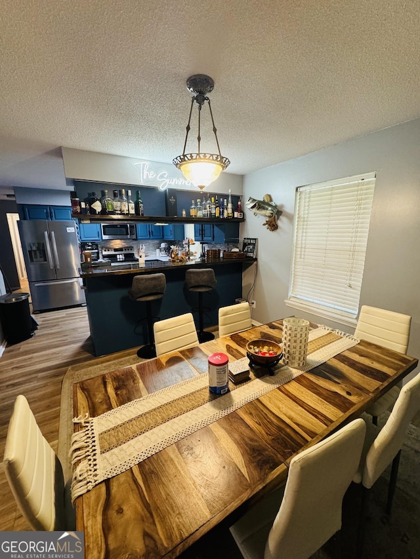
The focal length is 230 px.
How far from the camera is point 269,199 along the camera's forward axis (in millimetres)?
3307

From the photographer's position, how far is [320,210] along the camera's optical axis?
2.81m

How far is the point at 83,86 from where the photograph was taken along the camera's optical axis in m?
1.47

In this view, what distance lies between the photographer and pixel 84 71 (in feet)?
4.33

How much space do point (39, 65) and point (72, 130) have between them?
0.89m

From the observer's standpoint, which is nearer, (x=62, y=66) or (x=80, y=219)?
(x=62, y=66)

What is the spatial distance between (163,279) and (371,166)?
99.0 inches

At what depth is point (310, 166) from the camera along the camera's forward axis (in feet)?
9.16

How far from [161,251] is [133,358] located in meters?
2.93

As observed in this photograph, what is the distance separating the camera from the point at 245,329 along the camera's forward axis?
2230 millimetres

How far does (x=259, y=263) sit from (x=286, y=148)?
166 cm

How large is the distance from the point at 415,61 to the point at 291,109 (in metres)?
0.73

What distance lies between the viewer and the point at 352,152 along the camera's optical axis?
237cm

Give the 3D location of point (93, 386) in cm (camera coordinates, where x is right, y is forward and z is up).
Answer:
(-64, 124, -59)

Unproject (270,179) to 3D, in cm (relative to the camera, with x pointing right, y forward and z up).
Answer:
(89, 333, 147)

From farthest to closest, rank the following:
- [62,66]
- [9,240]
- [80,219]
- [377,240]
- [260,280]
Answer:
[9,240]
[260,280]
[80,219]
[377,240]
[62,66]

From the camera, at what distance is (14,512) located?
1.32 meters

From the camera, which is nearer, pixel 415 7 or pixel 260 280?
pixel 415 7

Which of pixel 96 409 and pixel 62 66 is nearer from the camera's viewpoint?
pixel 96 409

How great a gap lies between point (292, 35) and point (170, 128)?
4.02ft

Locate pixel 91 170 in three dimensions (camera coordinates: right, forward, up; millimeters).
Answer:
(-1418, 2713, 1304)

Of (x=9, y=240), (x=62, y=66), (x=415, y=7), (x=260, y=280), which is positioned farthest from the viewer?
(x=9, y=240)

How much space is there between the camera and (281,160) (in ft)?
10.00
